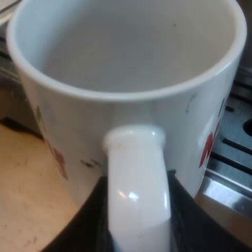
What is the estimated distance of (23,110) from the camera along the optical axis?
0.262 meters

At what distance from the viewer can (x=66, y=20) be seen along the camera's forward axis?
13.8 cm

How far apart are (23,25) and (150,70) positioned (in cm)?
7.1

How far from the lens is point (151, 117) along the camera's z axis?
0.097 m

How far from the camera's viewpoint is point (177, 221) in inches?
2.97

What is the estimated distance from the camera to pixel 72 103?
0.094 metres

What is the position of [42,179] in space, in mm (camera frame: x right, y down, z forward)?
(-70, 45, 272)

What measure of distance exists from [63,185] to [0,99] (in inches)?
3.51

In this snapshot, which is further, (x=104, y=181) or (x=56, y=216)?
(x=56, y=216)

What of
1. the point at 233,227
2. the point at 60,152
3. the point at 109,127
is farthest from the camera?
the point at 233,227

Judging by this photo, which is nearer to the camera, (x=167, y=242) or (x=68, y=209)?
(x=167, y=242)

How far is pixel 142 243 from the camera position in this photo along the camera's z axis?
0.076m

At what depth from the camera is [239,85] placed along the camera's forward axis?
26.6cm

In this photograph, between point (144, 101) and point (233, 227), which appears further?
point (233, 227)

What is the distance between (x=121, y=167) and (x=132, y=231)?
0.018 m

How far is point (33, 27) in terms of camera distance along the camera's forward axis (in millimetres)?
126

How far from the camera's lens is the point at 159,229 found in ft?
0.252

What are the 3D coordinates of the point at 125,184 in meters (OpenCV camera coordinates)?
(0.000, 0.015, 0.084)

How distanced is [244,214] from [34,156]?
18.2 centimetres

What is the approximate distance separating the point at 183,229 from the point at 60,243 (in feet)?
0.088

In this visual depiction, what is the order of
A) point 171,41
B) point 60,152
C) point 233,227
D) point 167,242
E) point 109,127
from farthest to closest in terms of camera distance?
point 233,227 > point 171,41 > point 60,152 > point 109,127 > point 167,242

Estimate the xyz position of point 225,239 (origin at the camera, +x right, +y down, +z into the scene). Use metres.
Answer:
(0.021, 0.024, 0.067)

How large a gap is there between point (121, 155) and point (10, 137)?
0.767 ft
